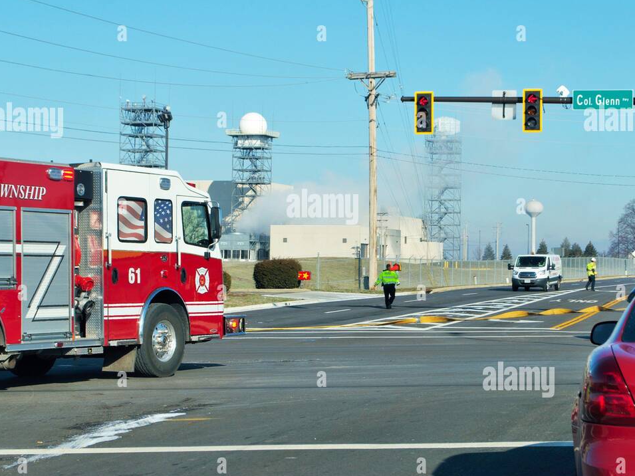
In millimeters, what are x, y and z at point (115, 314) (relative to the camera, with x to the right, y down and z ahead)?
(-2962, 1126, 14148)

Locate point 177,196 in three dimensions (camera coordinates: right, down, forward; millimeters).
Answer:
(-2245, -668, 15520)

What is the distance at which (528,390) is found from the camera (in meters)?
13.0

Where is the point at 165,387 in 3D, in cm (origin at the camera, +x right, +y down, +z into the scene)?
(-217, 214, 1377)

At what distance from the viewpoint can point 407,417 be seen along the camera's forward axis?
10706 millimetres

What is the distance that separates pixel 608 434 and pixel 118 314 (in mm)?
10391

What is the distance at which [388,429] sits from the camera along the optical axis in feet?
32.4

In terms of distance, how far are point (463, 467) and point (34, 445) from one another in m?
4.12

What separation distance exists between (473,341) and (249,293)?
26922 millimetres

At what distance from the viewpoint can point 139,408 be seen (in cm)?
1167

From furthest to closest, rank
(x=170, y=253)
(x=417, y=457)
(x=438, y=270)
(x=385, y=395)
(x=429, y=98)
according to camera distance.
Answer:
(x=438, y=270)
(x=429, y=98)
(x=170, y=253)
(x=385, y=395)
(x=417, y=457)

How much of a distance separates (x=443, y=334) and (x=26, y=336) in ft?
44.7

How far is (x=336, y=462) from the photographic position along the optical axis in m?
8.15

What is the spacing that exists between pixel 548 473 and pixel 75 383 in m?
8.88

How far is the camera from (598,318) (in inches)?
1184

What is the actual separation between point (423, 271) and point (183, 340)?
6147 centimetres

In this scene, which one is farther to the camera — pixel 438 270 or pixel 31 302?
pixel 438 270

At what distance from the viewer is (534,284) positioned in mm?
53657

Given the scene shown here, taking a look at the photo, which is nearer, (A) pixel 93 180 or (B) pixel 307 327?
(A) pixel 93 180

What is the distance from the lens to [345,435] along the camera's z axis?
9.54 m

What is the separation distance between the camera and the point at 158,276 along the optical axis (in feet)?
49.1

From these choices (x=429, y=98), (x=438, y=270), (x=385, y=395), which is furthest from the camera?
(x=438, y=270)

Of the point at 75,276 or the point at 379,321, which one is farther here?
the point at 379,321
